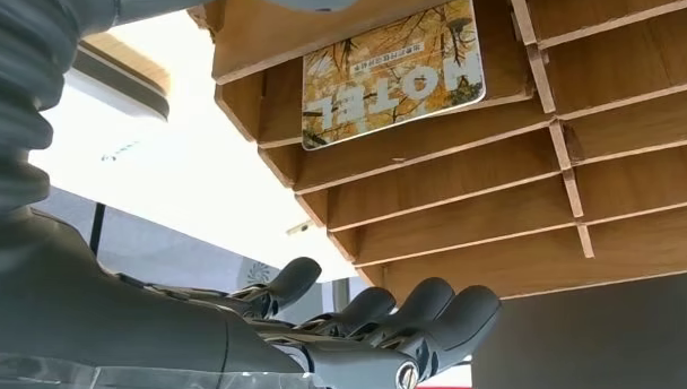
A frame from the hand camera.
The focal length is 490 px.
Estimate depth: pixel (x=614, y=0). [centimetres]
13.5 cm

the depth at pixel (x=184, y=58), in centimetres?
27.6 cm

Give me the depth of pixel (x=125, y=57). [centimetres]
27.7 cm

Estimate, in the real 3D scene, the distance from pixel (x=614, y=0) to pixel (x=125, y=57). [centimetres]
24.3 cm

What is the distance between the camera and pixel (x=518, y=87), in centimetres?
15.6 cm

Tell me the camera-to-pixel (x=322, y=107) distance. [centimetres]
14.5 cm

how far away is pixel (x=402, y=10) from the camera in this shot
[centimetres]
14.1 cm

